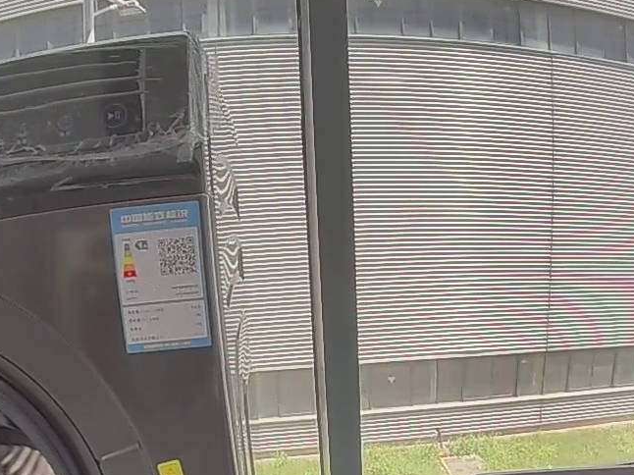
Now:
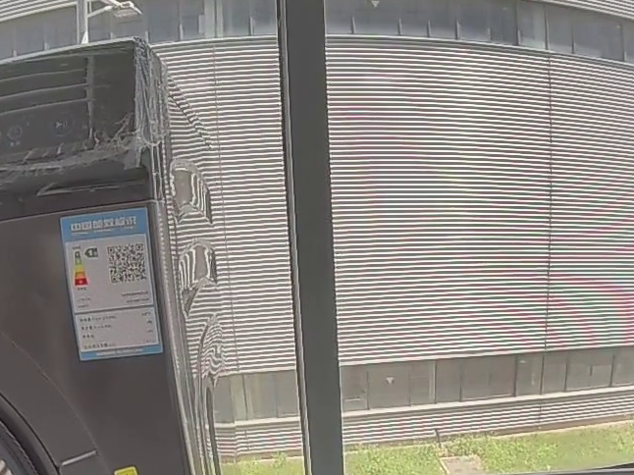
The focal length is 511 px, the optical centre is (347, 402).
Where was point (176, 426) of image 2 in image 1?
[221, 419]
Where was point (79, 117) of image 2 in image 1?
[131, 109]
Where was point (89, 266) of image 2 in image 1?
[139, 258]
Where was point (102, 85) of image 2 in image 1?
[155, 78]
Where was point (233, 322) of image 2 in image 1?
[252, 319]
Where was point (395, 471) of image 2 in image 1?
[396, 471]
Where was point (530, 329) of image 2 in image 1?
[532, 329]
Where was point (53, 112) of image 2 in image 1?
[104, 103]
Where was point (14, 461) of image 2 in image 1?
[54, 455]
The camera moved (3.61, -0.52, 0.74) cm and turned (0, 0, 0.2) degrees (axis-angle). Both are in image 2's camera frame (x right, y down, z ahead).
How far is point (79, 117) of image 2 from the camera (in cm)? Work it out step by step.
In image 1: (131, 109)
Lens distortion: too large to triangulate
Depth by eye: about 30.8 cm
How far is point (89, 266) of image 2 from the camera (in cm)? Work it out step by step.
In image 1: (139, 258)
Lens distortion: too large to triangulate
Depth by eye: about 34.6 cm
